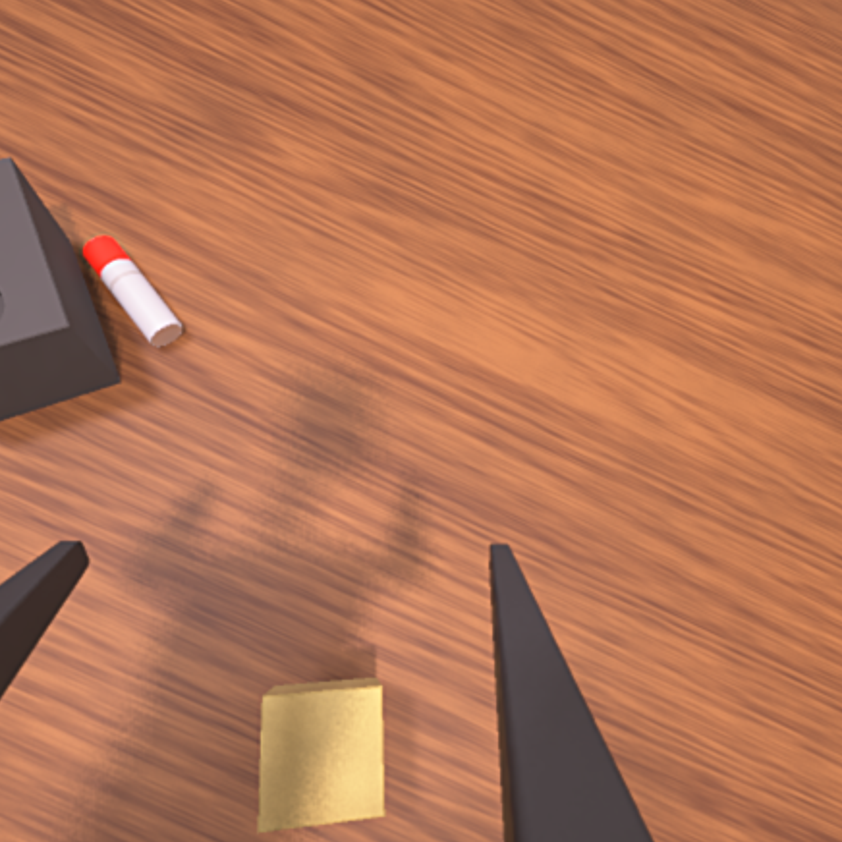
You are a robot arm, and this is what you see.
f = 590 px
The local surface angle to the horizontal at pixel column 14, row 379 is 90°.
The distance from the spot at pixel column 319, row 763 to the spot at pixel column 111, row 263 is 20.8 cm.
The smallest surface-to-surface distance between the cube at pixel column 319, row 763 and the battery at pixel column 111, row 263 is 14.5 cm.
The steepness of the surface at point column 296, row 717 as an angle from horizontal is 0°.
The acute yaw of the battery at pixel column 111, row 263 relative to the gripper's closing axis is 49°.
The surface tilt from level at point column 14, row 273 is 0°.
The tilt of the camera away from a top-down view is 20°.
